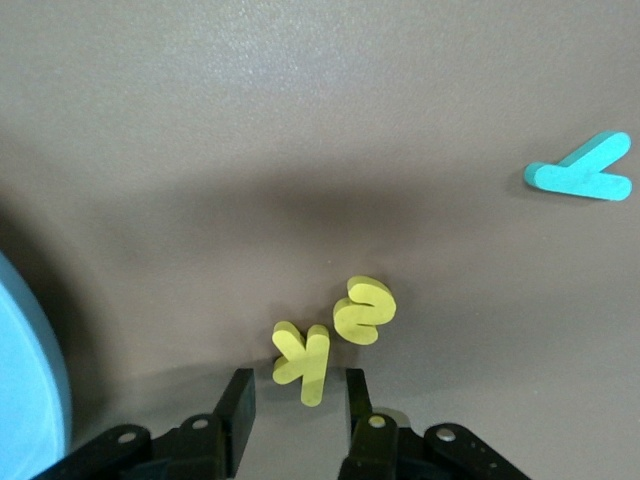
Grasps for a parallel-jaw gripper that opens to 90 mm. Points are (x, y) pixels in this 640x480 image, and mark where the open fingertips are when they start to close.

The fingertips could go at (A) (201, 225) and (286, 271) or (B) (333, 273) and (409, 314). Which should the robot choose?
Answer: B

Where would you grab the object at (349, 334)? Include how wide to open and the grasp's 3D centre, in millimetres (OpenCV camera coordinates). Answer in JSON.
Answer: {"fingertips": [[314, 283], [408, 332]], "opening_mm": 42, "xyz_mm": [15, 24, 148]}

